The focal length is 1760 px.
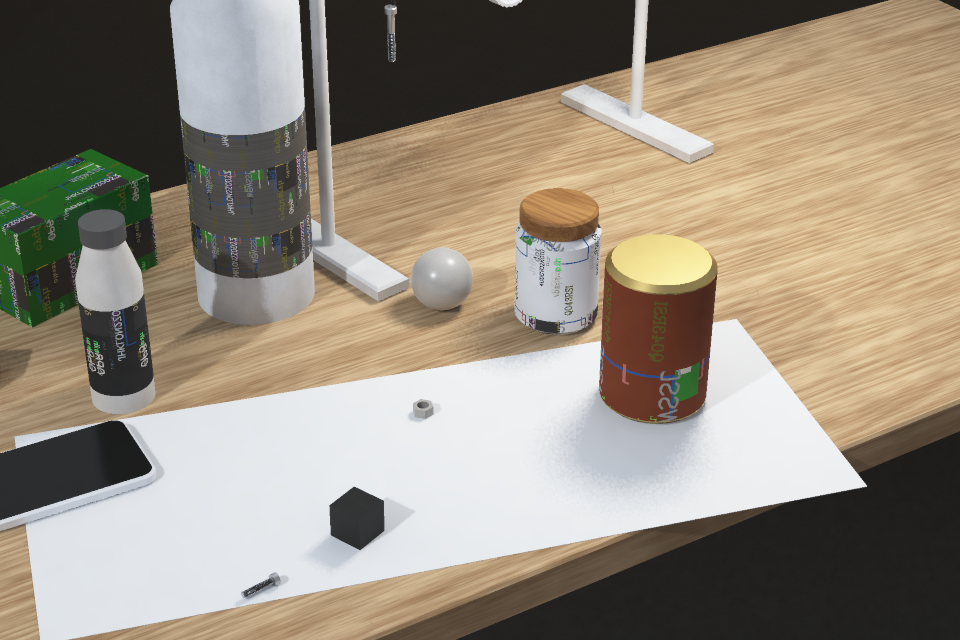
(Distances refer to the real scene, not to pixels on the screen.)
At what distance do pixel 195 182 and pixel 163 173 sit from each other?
1.71 meters

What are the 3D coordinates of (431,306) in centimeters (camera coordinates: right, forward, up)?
(-3.6, 129.6, 1.0)

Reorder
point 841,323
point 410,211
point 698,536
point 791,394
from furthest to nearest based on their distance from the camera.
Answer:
point 410,211
point 841,323
point 791,394
point 698,536

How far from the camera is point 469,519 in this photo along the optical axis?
1.10 m

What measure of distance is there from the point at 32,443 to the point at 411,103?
2.05 meters

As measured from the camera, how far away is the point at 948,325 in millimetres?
1296

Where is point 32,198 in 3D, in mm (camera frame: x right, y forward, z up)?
(-328, 1291, 89)

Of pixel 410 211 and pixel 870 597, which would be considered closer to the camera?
pixel 410 211

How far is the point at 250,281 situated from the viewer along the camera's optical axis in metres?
1.27

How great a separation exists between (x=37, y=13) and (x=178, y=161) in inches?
28.83

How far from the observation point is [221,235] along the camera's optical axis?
4.121ft

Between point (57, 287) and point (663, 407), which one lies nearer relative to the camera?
point (663, 407)

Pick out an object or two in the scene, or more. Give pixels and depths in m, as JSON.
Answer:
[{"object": "nut", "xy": [423, 408], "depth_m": 1.192}, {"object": "jar", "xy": [557, 261], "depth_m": 1.243}]

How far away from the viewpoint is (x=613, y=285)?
3.768 feet

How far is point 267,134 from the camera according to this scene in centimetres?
121.6

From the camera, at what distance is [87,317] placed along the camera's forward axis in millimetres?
1161

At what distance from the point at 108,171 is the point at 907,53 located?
31.78 inches

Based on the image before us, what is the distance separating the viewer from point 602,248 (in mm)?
1389
